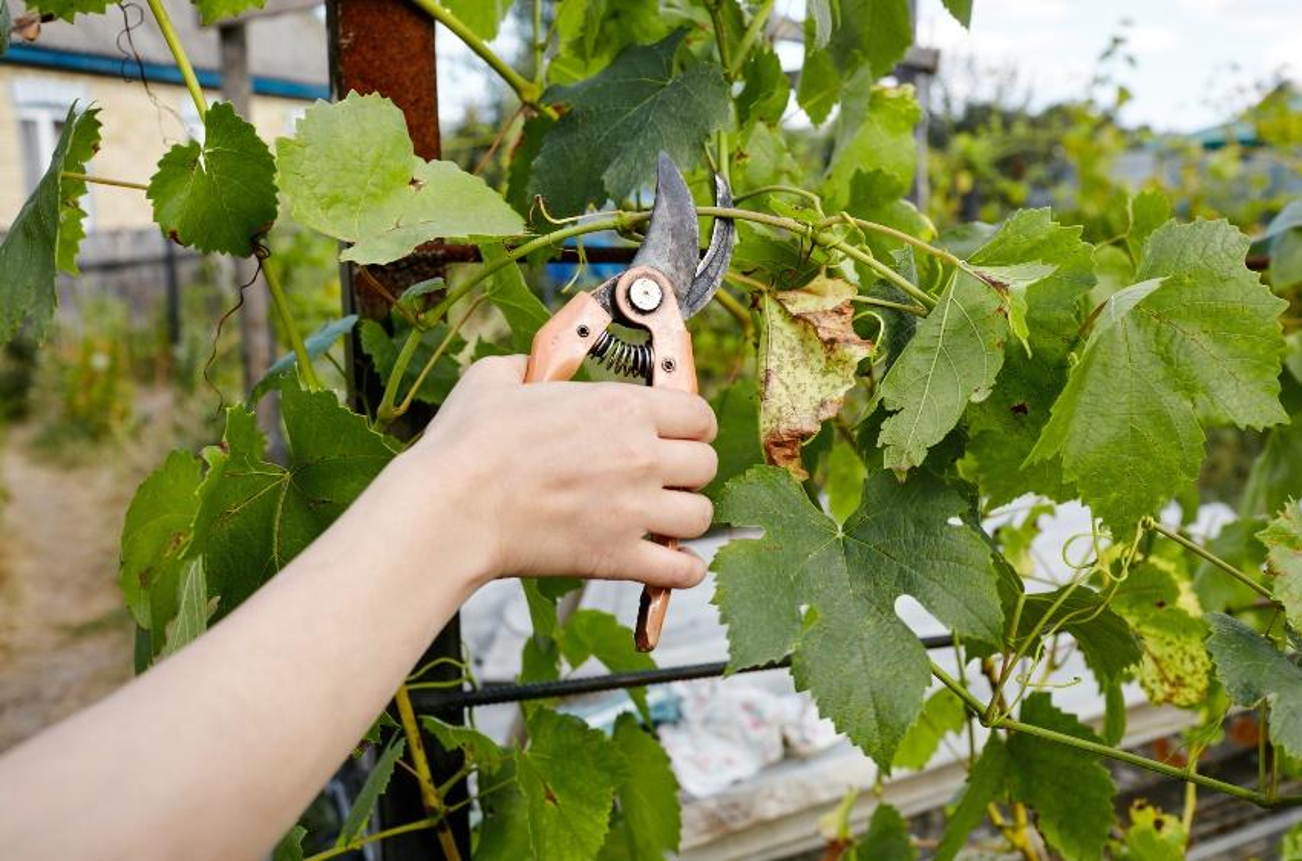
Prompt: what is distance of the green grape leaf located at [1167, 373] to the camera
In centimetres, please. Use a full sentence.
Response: The green grape leaf located at [1167, 373] lies at roughly 77.6 cm from the camera.

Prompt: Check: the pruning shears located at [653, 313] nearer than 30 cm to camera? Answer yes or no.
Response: no

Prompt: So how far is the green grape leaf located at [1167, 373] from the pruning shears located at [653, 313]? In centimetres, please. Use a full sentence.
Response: The direct distance between the green grape leaf located at [1167, 373] and the pruning shears located at [653, 313] works out to 22.9 cm.

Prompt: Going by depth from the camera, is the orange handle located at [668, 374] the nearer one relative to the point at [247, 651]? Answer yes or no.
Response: no

